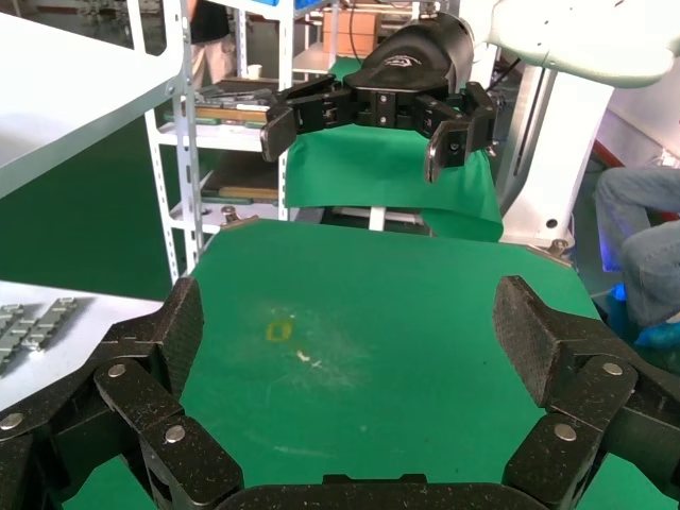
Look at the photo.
The camera sees the surface at (207, 335) at a depth of 52.9 cm.
The distance separating the surface at (34, 128) and the surface at (214, 404) is roughly 30.2 cm.
The scene depth at the surface at (21, 137) is 36.7 cm.
Taking depth into account, the surface at (207, 335) and the surface at (21, 137) are 27.3 cm apart.
